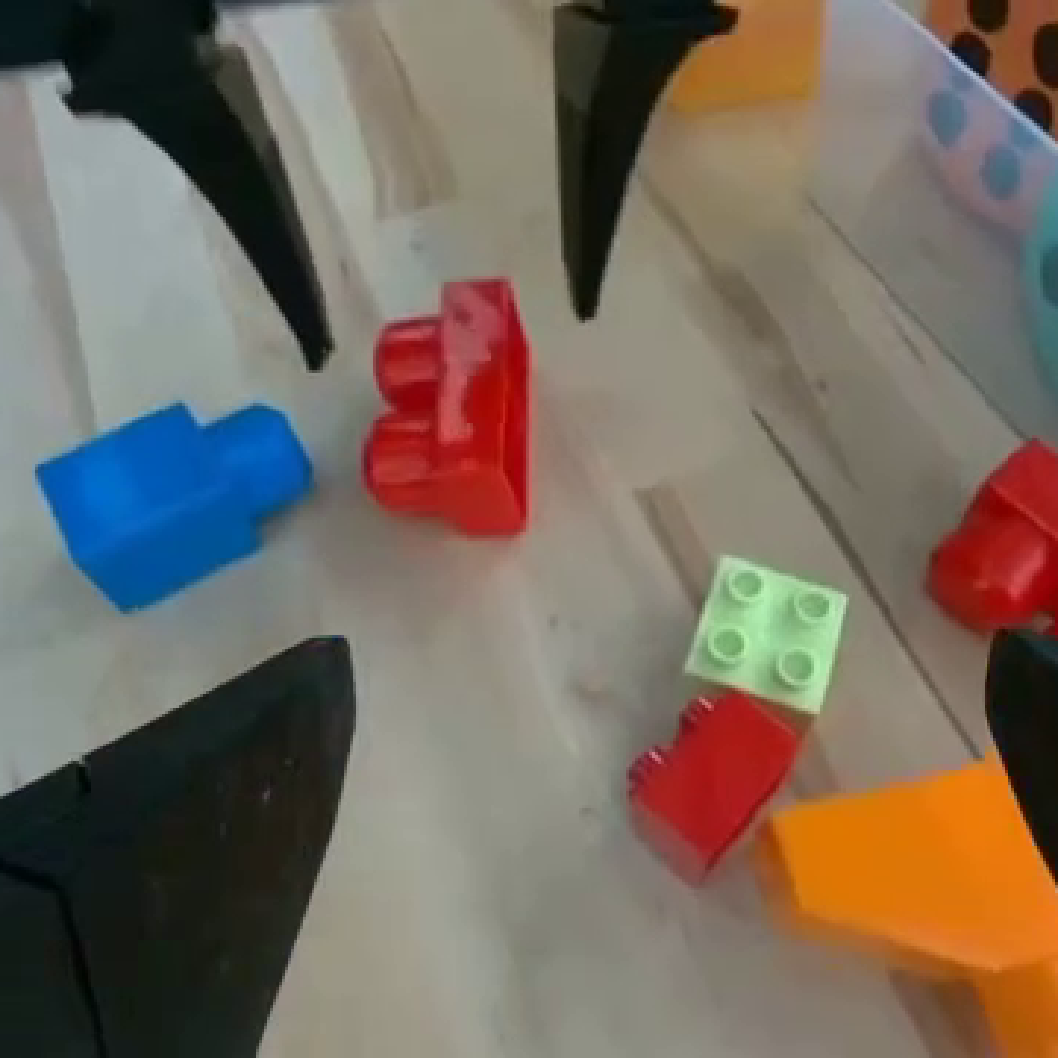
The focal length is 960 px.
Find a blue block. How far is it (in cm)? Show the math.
Pixel: (168, 486)
Edge pixels: (69, 548), (295, 435)
Size in the image = sqrt((295 - 69)**2 + (548 - 435)**2) = 253 px
True size ~ 5.7 cm
Distance = focal length * true size / size in the image = 960 * 5.7 / 253 = 21.6 cm
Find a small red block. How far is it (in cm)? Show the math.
Pixel: (703, 780)
Edge pixels: (651, 843), (763, 707)
Size in the image = sqrt((763 - 651)**2 + (843 - 707)**2) = 176 px
True size ~ 3.6 cm
Distance = focal length * true size / size in the image = 960 * 3.6 / 176 = 19.6 cm
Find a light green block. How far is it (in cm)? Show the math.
Pixel: (768, 633)
Edge pixels: (702, 612), (833, 656)
Size in the image = sqrt((833 - 702)**2 + (656 - 612)**2) = 138 px
True size ~ 3.1 cm
Distance = focal length * true size / size in the image = 960 * 3.1 / 138 = 21.6 cm
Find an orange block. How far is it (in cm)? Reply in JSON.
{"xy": [756, 63], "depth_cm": 33.5}
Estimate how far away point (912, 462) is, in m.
0.268
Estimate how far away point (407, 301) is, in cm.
29.7
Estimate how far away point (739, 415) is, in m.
0.276
